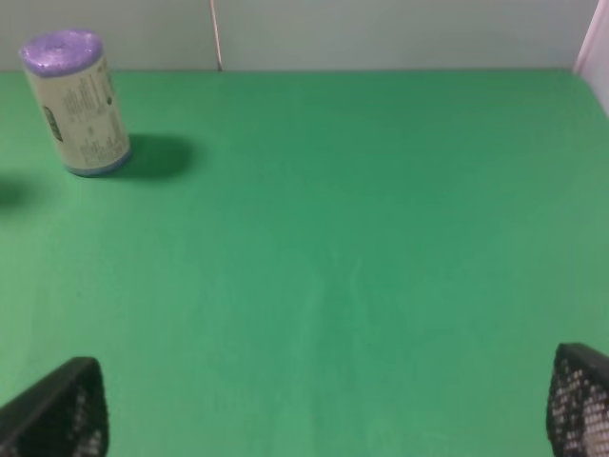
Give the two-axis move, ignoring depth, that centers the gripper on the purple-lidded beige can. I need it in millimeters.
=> left by 182mm, then up by 27mm
